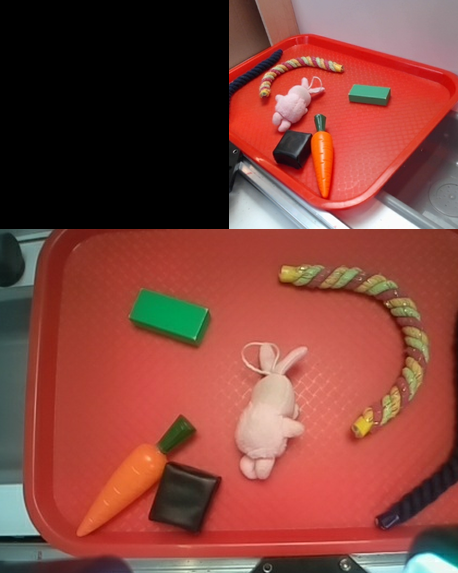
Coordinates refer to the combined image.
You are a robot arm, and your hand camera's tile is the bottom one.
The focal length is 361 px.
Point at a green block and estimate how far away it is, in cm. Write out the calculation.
Pixel: (170, 317)
Endpoints: (163, 334), (176, 297)
Span in the image = sqrt((176 - 163)^2 + (334 - 297)^2) = 39 px
Actual span ≈ 3.1 cm
Depth = focal length * actual span / span in the image = 361 * 3.1 / 39 = 28.7 cm
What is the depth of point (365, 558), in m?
0.278
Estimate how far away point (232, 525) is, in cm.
28.2
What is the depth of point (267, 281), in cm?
30.0
